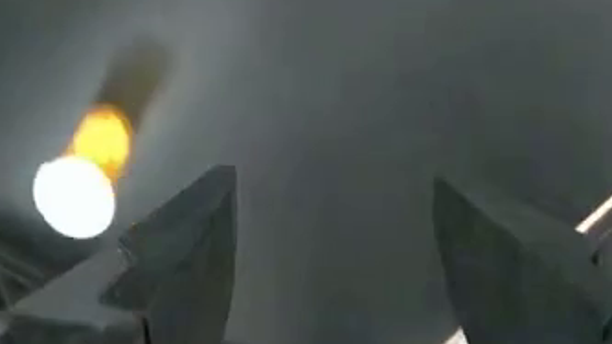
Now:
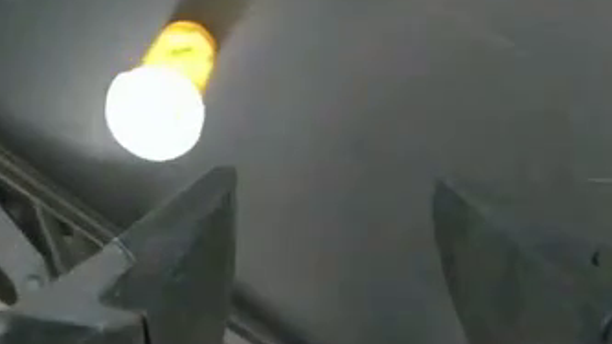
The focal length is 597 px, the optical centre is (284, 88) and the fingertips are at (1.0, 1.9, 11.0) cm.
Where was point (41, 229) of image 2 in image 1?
out of view
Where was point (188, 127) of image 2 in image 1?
[102, 212]
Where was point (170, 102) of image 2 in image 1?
[85, 190]
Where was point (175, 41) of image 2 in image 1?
[94, 127]
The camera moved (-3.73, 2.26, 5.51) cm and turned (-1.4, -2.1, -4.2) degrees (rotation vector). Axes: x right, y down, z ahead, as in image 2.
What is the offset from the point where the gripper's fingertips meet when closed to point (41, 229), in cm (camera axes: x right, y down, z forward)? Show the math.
Same point in image 1: out of view, so can't triangulate
Estimated depth ≈ 23.8 cm
Right of the camera = (x − centre x) × depth ÷ focal length = (41 − 284) × 23.8 ÷ 597 = -9.7 cm
Down from the camera = (y − centre y) × depth ÷ focal length = (229 − 88) × 23.8 ÷ 597 = 5.6 cm
Offset = (right, down, depth) − fingertips = (-9.7, 5.6, 23.8) − (1.0, 1.9, 11.0) = (-10.7, 3.7, 12.8) cm
Between the fingers? no
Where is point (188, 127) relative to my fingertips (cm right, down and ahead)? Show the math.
Same point in image 1: (102, 212)
Lens distortion: small
Corrected for the turn = (102, 212) rotated by (1.4, 2.1, 4.2) degrees = (119, 183)
Parallax in x = 119 − 188 = -69 px
Pixels from centre = 119 − 284 = -165 px
Depth = (focal length × move right − pixels from centre × move ahead) ÷ parallax = (597 × (-3.73) − (-165) × 5.51) ÷ (-69) = (-2226.81 − (-909.15)) ÷ (-69) = -1317.66 ÷ (-69) = 19.1 cm
Right of the camera = (x − centre x) × depth ÷ focal length = (188 − 284) × 19.1 ÷ 597 = -3.1 cm
Down from the camera = (y − centre y) × depth ÷ focal length = (127 − 88) × 19.1 ÷ 597 = 1.2 cm
Offset = (right, down, depth) − fingertips = (-3.1, 1.2, 19.1) − (1.0, 1.9, 11.0) = (-4.1, -0.7, 8.1) cm
Between the fingers? no
